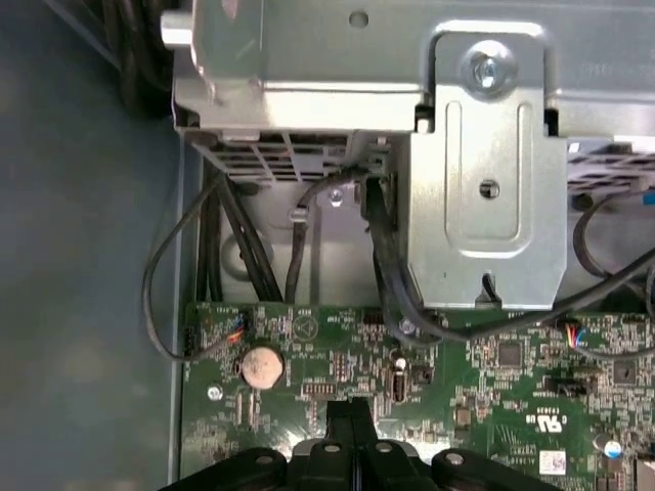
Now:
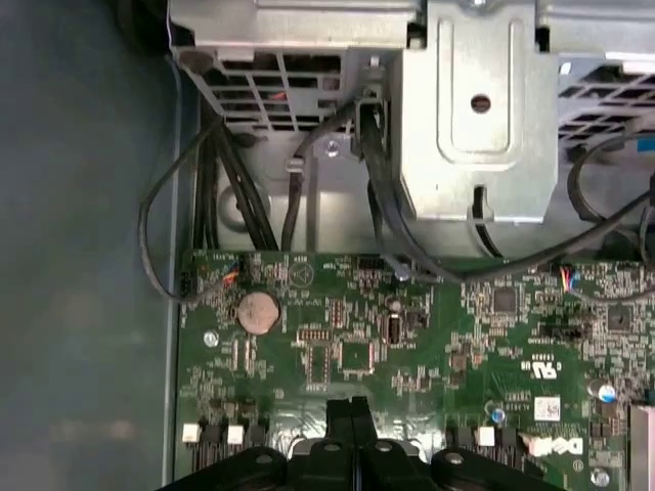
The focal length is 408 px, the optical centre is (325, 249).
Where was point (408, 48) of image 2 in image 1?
[416, 131]
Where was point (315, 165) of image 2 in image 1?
[319, 213]
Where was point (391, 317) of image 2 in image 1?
[396, 374]
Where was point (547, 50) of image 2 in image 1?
[555, 134]
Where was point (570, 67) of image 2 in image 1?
[579, 145]
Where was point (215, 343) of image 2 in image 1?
[219, 396]
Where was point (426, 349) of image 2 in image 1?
[430, 402]
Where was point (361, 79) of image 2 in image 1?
[367, 149]
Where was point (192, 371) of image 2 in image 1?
[196, 425]
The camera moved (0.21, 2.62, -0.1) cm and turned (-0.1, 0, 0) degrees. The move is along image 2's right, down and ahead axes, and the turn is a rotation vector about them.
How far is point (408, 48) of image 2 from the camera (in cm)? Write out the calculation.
Match in image 1: (416, 131)
Lens distortion: small
Corrected for the turn = (416, 131) rotated by (0.1, 0, 0) degrees = (416, 130)
Parallax in y = 130 − 48 = 82 px
Pixels from centre = 130 − 249 = -119 px
Depth = (focal length × move down − pixels from centre × move ahead) / parallax = (408 × 2.62 − (-119) × (-0.1)) / 82 = (1068.96 − 11.9) / 82 = 1057.06 / 82 = 12.9 cm
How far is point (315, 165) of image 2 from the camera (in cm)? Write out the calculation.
Match in image 1: (319, 213)
Lens distortion: small
Corrected for the turn = (319, 213) rotated by (0.1, 0, 0) degrees = (319, 212)
Parallax in y = 212 − 165 = 47 px
Pixels from centre = 212 − 249 = -37 px
Depth = (focal length × move down − pixels from centre × move ahead) / parallax = (408 × 2.62 − (-37) × (-0.1)) / 47 = (1068.96 − 3.7) / 47 = 1065.26 / 47 = 22.7 cm
